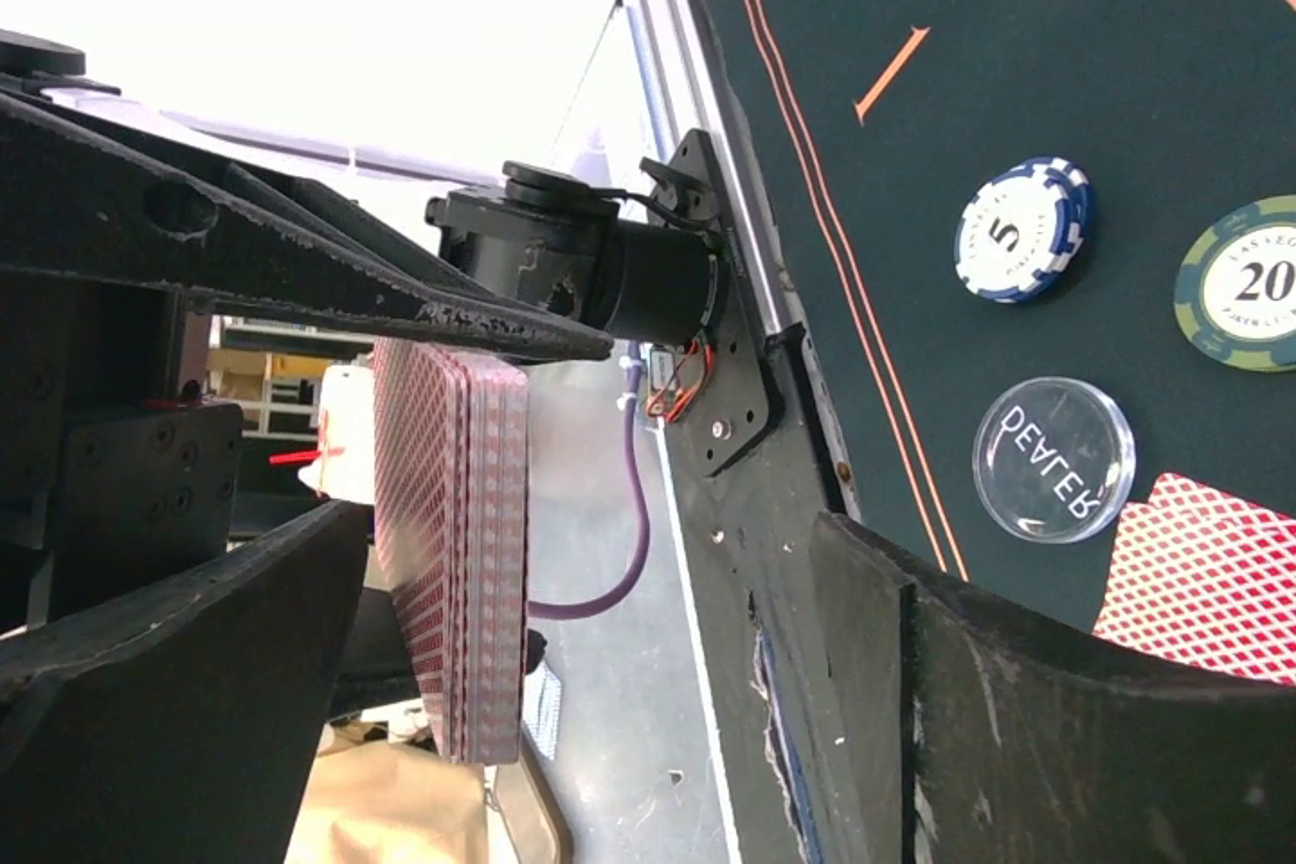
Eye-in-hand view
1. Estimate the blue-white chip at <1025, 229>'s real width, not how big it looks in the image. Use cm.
3.8 cm.
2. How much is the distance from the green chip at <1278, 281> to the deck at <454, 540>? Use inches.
7.7 in.
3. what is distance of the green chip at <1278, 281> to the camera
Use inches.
7.0 in.
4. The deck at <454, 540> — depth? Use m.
0.109 m.
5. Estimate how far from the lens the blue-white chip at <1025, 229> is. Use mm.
234 mm.
